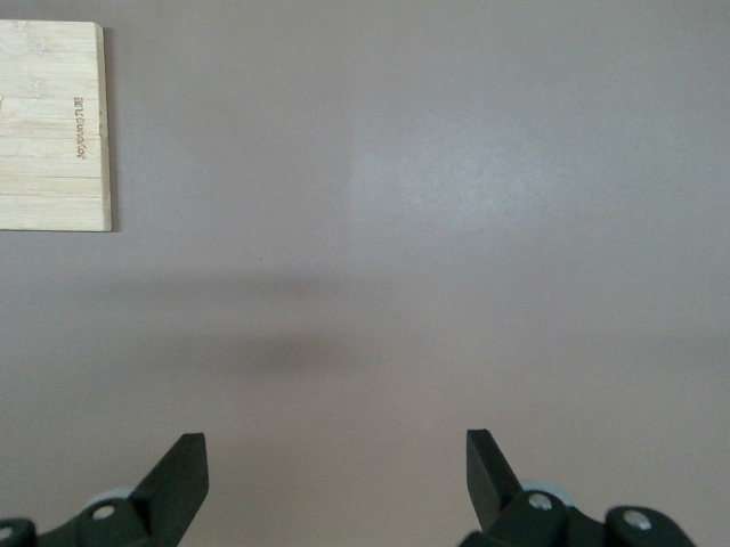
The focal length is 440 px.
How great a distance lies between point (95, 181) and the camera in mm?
517

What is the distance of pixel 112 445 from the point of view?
574 mm

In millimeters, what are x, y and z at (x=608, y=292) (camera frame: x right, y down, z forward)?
(299, 21, 544)

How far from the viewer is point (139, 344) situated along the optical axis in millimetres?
558

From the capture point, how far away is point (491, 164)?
527mm

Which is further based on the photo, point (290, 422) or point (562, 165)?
point (290, 422)

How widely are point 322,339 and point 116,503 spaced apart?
445 mm

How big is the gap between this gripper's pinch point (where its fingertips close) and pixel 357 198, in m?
0.399

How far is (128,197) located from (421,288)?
0.375m

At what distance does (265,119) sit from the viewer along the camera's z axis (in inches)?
20.58

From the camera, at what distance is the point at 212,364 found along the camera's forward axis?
0.560m

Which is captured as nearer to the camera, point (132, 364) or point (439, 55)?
point (439, 55)

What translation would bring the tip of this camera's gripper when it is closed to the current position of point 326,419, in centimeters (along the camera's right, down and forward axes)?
(-4.2, 12.7, 40.4)

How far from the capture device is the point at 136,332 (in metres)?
0.556

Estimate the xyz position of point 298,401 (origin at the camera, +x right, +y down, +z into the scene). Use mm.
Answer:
(-89, 162, 565)

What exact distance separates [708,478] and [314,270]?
0.579 m

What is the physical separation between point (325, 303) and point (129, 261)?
0.818 feet

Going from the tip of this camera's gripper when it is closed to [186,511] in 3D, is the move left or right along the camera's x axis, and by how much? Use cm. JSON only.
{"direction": "left", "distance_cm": 4.4}

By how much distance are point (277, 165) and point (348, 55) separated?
15.3 centimetres

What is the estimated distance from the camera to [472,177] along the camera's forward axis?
1.734 ft

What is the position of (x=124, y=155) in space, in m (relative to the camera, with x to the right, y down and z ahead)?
(-0.293, -0.145, 0.529)

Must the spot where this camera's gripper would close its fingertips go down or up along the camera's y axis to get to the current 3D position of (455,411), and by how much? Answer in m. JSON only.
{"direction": "down", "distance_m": 0.116}

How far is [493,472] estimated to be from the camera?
0.393ft

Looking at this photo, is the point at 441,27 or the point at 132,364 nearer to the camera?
the point at 441,27

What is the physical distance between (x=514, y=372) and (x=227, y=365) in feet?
1.197
